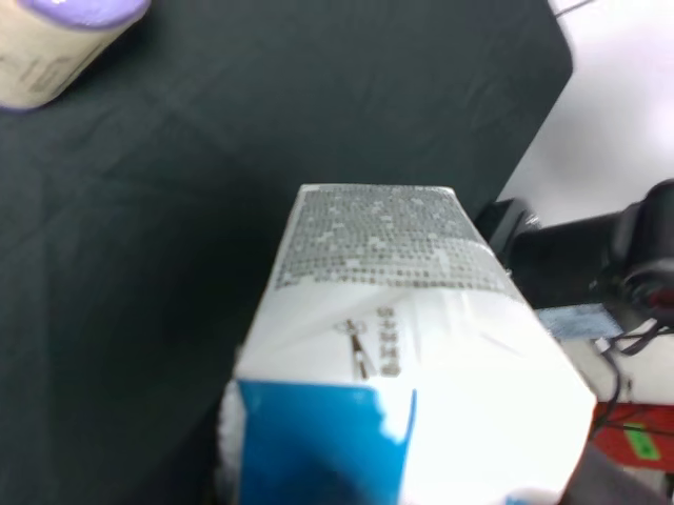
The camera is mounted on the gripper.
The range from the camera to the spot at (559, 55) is 69cm.
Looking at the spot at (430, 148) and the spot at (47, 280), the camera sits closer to the spot at (47, 280).
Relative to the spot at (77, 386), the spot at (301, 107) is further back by 12cm.
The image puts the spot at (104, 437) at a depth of 31cm.
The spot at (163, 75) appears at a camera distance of 35cm.
